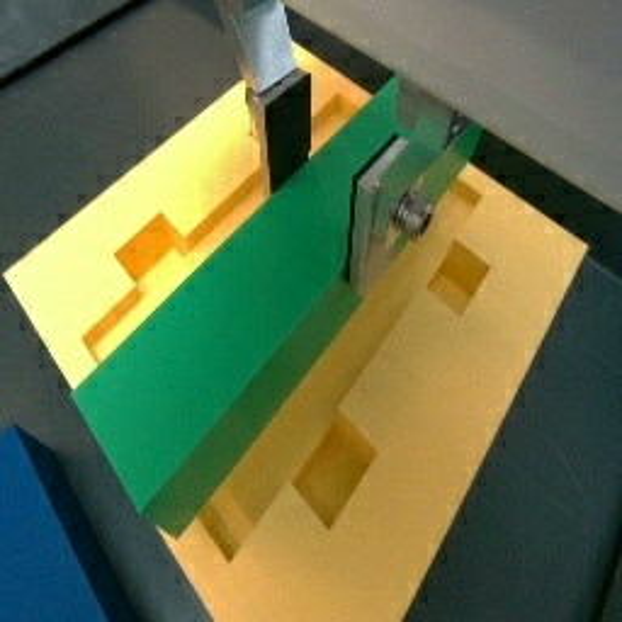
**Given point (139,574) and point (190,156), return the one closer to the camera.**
point (139,574)

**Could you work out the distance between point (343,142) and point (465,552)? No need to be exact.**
17 cm

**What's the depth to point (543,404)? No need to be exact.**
23 cm

